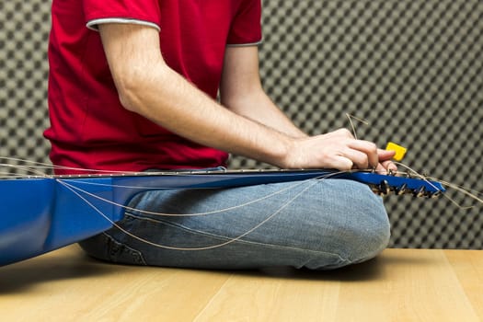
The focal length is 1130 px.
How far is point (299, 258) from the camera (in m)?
2.07
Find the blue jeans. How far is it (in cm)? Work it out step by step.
Location: (251, 226)
Edges: (80, 243), (386, 221)
Size in the image = √((386 − 80)² + (243 − 221)²) = 307 px
Actual size ≈ 56.2 cm
Depth = focal length × actual size ÷ size in the image = 1130 × 56.2 ÷ 307 = 206.9 cm
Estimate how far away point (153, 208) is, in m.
2.12
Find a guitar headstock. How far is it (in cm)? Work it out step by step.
Location: (399, 184)
Edges: (349, 175), (444, 190)
Size in the image = √((444 − 349)² + (190 − 175)²) = 96 px
Actual size ≈ 17.4 cm
Depth = focal length × actual size ÷ size in the image = 1130 × 17.4 ÷ 96 = 204.8 cm
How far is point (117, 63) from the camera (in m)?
2.02
